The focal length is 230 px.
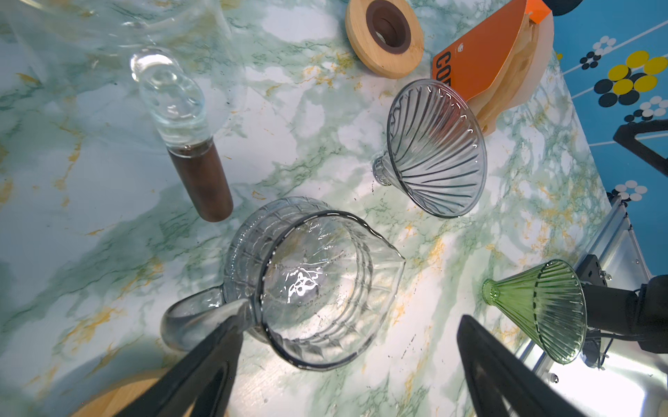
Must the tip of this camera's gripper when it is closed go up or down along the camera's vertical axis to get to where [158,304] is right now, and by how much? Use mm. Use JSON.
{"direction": "down", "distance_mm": 24}

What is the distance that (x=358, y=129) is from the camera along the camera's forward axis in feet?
0.850

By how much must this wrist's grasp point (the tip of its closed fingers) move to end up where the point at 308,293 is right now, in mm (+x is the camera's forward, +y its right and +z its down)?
(119, -35, 35)

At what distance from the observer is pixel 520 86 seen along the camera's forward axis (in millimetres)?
262

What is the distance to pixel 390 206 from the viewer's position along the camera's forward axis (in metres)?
0.264

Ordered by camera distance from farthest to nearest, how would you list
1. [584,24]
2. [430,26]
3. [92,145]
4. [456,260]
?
[584,24], [430,26], [456,260], [92,145]

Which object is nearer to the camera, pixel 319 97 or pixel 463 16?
pixel 319 97

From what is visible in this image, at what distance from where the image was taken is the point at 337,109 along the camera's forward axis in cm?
25.1

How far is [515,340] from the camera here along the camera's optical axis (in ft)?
1.065

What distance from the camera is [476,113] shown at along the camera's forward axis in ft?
0.853

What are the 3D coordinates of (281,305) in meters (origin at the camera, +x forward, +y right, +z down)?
(0.201, -0.058, 0.091)

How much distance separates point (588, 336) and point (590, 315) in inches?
1.30

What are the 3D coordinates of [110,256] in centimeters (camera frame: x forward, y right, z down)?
(15.9, -16.2, 4.1)

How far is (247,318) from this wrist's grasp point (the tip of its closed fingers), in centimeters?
4.6

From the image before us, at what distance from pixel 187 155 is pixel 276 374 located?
0.585 feet

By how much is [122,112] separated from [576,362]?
654 millimetres

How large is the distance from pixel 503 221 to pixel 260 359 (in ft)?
1.156

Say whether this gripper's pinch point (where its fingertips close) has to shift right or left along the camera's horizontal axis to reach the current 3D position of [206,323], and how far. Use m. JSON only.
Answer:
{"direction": "left", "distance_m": 0.061}

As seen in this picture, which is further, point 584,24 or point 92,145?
point 584,24

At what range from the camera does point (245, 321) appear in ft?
0.341

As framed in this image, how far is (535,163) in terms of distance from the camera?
0.407 m

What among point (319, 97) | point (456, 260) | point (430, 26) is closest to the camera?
point (319, 97)

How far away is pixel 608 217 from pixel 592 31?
36.9cm

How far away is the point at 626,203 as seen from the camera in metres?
0.539

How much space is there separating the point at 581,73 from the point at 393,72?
0.549m

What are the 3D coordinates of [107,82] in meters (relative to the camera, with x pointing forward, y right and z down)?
(0.170, -0.176, -0.075)

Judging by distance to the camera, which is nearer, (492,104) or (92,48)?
(92,48)
